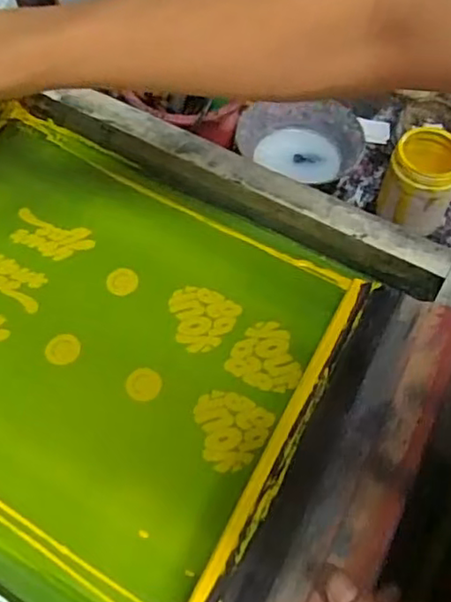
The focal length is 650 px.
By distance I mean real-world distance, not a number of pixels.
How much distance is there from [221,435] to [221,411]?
0.019m

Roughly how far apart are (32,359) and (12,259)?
0.328ft

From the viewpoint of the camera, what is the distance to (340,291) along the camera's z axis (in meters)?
0.538

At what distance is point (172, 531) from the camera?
438 mm

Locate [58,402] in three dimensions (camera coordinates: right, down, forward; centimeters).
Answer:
(-12.3, 7.5, 48.9)

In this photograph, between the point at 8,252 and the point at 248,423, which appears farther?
the point at 8,252

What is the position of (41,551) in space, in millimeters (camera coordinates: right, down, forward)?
(-119, 163, 434)

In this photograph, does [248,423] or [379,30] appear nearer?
[379,30]

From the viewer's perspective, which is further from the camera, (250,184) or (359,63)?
(250,184)

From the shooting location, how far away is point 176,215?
0.590 m

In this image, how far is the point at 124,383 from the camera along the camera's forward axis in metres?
0.499

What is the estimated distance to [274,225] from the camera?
575 millimetres

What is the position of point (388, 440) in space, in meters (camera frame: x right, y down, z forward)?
(0.105, 0.090, 0.413)

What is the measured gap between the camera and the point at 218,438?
47.5 cm

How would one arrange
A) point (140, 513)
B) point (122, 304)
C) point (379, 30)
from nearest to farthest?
point (379, 30)
point (140, 513)
point (122, 304)

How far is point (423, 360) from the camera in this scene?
0.440 meters

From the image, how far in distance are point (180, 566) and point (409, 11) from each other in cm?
35.6

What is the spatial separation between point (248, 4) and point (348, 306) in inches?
9.00

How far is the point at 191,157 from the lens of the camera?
0.579 meters

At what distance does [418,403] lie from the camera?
1.382ft

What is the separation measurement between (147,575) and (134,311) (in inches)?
8.03

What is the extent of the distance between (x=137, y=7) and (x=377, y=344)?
271mm

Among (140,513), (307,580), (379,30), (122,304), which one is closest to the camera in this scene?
(379,30)
